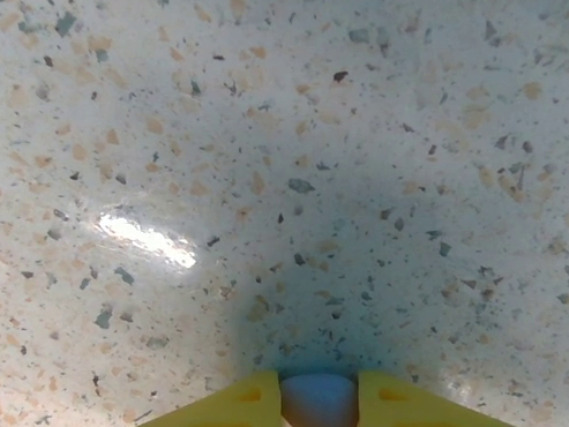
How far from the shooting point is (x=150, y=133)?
0.266ft

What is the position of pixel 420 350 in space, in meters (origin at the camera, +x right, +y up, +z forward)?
(0.027, -0.027, 0.088)

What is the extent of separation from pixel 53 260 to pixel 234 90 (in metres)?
0.048

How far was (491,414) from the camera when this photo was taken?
91 mm

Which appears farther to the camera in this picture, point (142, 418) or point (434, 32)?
point (142, 418)

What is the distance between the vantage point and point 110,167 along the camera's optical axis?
83mm

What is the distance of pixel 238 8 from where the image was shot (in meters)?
0.075

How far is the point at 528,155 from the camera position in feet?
0.253

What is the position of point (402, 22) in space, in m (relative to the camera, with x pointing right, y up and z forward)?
(0.019, 0.031, 0.074)

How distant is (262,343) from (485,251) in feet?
0.153

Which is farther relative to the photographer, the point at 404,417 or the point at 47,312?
the point at 47,312

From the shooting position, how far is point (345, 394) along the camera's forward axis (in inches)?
3.37

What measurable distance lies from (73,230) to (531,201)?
8.5cm

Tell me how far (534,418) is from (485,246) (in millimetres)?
41

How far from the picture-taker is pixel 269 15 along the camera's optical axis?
2.95 inches

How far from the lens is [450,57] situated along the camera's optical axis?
74mm

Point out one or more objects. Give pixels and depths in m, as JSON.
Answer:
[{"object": "speckled table", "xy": [290, 120], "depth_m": 0.079}]
